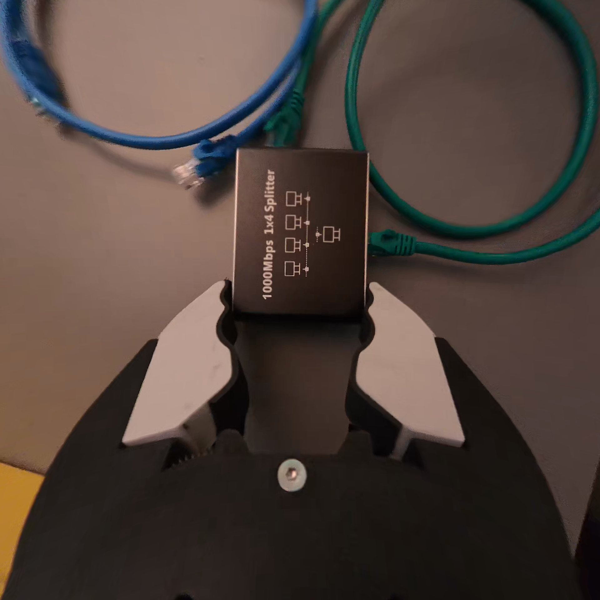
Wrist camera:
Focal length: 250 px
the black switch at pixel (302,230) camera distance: 11.9cm
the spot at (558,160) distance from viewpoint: 14.6cm
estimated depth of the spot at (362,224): 11.9cm
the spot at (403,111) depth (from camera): 14.7cm
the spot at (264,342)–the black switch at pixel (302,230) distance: 6.6cm
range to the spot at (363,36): 13.7cm
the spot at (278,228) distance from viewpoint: 11.9cm
